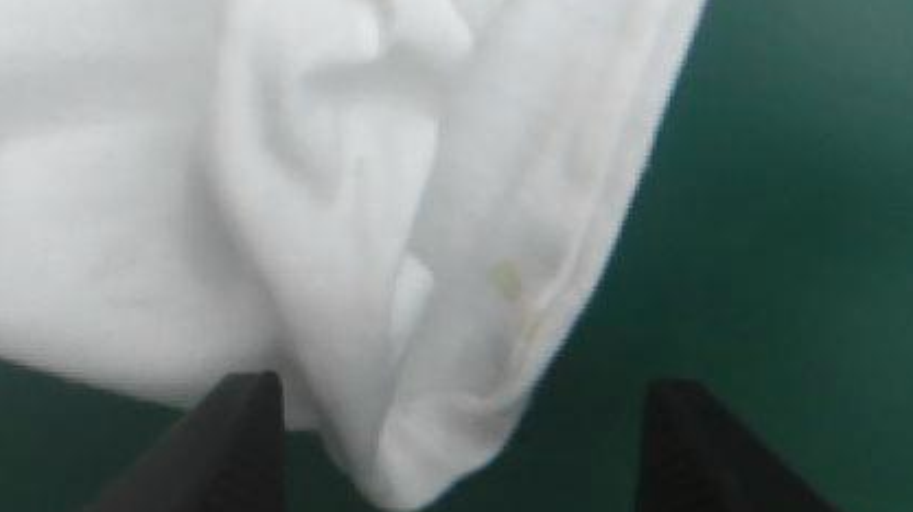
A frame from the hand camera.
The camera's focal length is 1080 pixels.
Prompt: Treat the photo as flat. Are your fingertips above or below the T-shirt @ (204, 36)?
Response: Below.

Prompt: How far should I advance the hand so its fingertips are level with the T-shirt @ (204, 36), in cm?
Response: Approximately 2.0 centimetres.

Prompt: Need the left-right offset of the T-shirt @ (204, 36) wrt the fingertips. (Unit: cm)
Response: Left by 3.0 centimetres.

